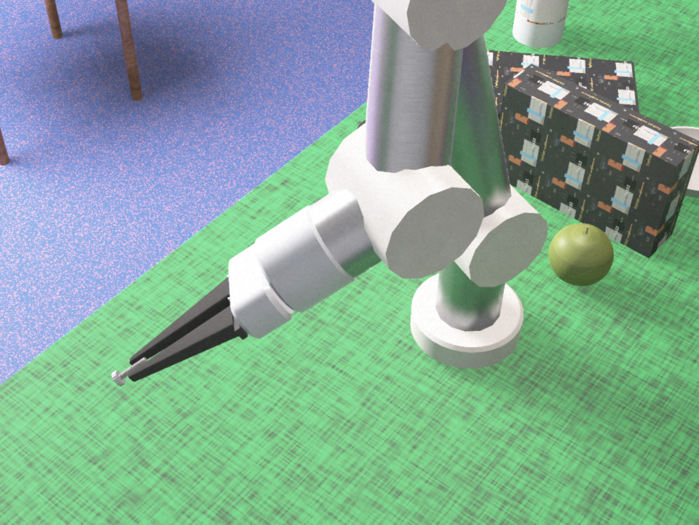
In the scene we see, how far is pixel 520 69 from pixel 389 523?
72.9 cm

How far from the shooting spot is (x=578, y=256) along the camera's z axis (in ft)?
3.77

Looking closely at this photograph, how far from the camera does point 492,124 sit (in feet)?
2.94

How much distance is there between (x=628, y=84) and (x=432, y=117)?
0.72 m

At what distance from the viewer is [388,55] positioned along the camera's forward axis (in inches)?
30.81

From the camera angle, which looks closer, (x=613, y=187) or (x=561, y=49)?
(x=613, y=187)

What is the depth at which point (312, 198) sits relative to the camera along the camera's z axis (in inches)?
51.05

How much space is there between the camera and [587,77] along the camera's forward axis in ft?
4.69

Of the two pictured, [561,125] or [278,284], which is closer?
[278,284]

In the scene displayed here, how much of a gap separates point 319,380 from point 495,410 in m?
0.19

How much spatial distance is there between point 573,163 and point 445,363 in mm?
306

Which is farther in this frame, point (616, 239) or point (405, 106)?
point (616, 239)

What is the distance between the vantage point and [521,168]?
128.8cm

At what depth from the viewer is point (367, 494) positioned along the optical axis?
0.99m

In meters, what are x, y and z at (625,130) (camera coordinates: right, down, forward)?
(0.314, -0.150, 1.167)

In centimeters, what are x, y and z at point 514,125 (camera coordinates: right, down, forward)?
(20.3, -16.8, 125.7)

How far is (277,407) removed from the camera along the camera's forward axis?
1.07 meters
